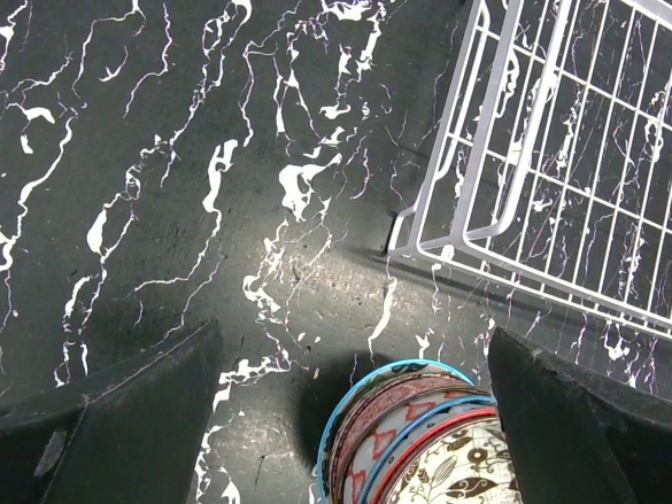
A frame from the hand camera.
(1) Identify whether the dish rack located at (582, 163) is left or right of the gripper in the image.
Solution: It's right for the dish rack.
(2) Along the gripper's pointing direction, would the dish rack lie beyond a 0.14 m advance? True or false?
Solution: True.
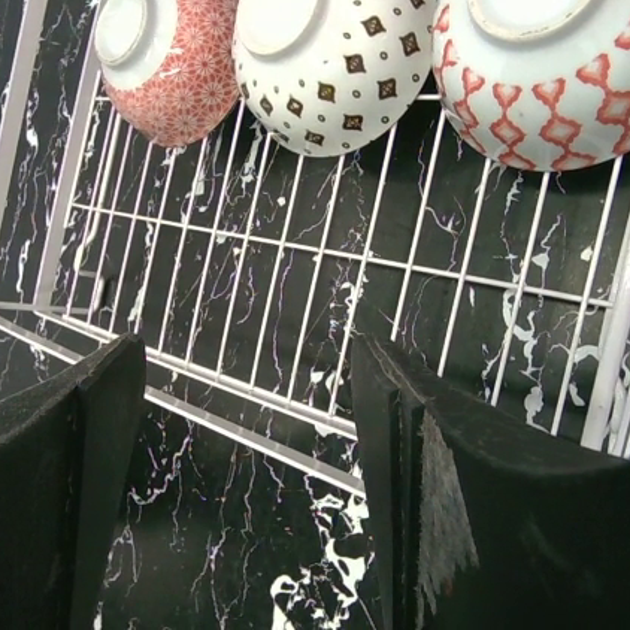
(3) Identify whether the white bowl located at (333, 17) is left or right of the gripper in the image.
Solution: It's right for the white bowl located at (333, 17).
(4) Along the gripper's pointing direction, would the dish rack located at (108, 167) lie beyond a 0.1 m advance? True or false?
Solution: True.
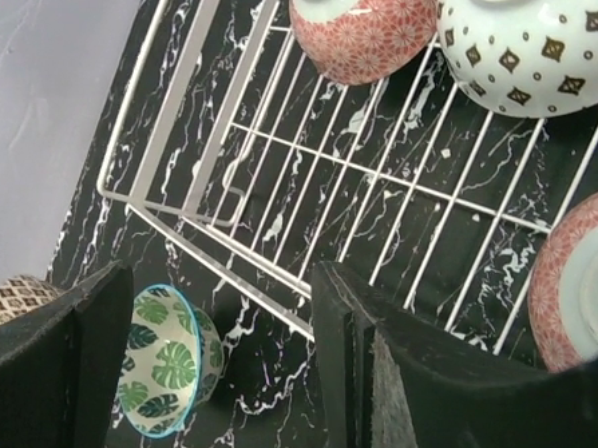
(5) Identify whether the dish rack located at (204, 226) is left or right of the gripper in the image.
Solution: It's left for the dish rack.
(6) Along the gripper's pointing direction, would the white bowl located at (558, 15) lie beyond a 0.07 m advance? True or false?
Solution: True.
